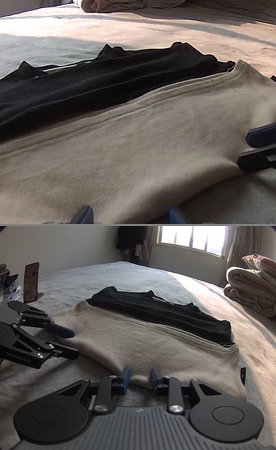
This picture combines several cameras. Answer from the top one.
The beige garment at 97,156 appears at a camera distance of 20.4 cm.
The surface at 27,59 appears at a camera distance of 46.9 cm.
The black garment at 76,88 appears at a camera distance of 29.5 cm.
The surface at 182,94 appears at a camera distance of 29.2 cm.
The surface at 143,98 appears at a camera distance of 28.1 cm.
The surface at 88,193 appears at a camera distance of 16.7 cm.
